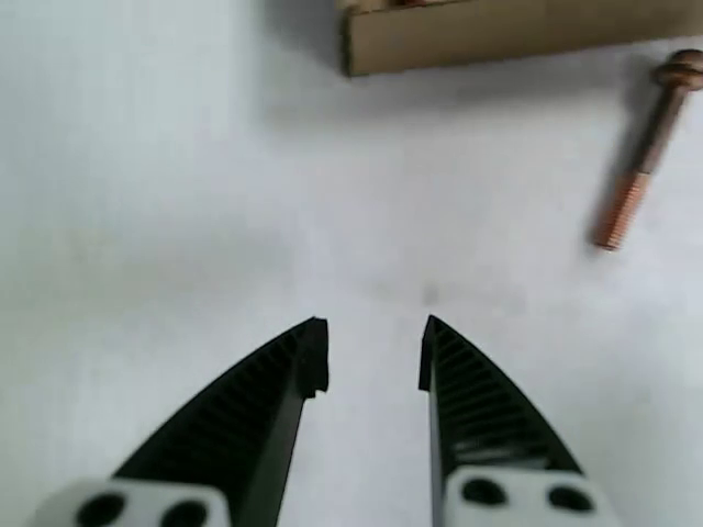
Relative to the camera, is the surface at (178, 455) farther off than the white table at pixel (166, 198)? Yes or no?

no

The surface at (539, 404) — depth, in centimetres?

19.2 centimetres

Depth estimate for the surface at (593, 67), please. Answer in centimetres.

19.7 centimetres

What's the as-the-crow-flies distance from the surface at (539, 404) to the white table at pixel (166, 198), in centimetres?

16.8 centimetres

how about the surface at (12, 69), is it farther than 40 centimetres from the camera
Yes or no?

no

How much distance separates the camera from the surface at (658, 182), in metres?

0.194 metres

